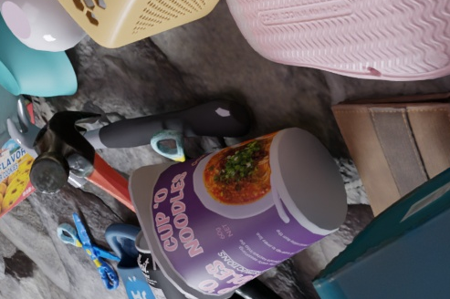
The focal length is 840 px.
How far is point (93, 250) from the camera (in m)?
1.032
